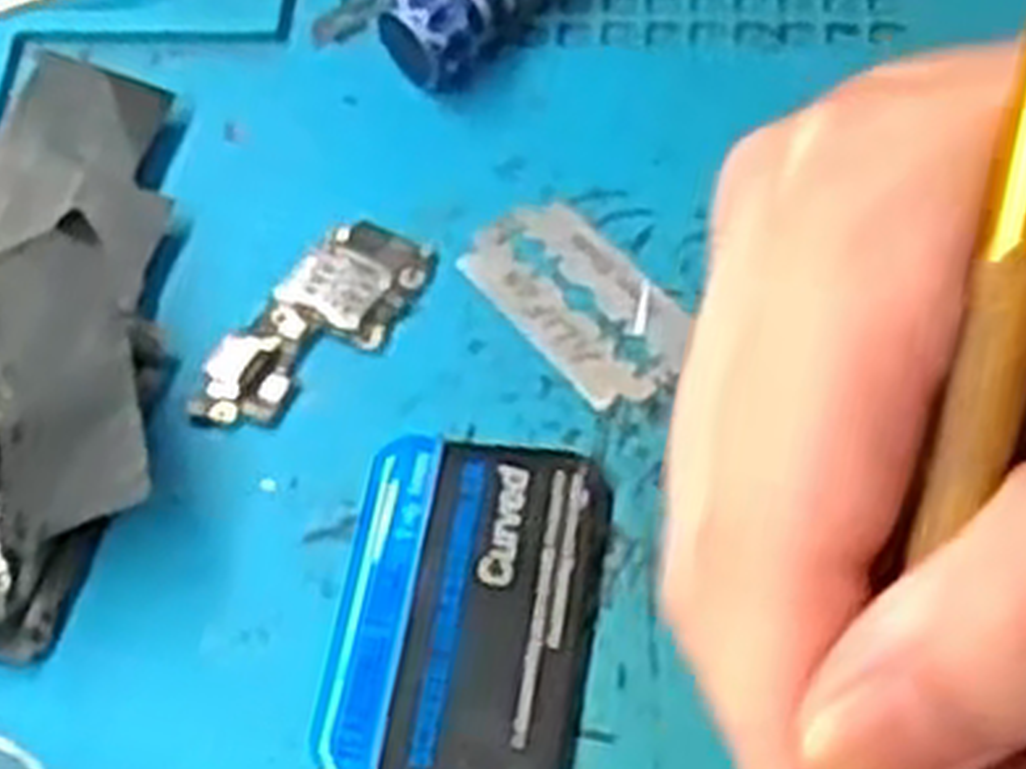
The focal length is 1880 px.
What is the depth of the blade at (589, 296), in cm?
30.2
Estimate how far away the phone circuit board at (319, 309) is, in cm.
29.9
